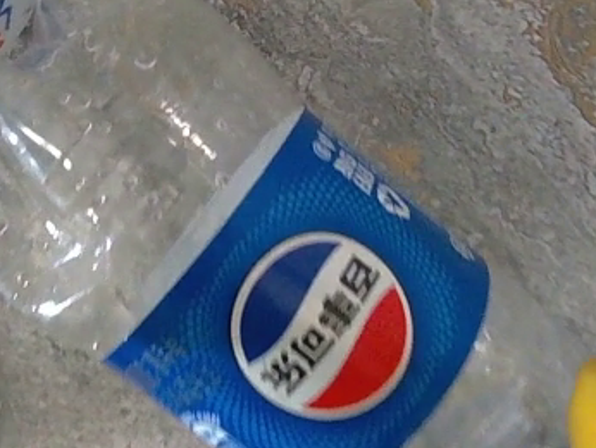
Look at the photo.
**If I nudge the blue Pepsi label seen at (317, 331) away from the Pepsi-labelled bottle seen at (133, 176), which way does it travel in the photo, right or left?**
right

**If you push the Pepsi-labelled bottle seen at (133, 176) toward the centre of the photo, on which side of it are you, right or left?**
left

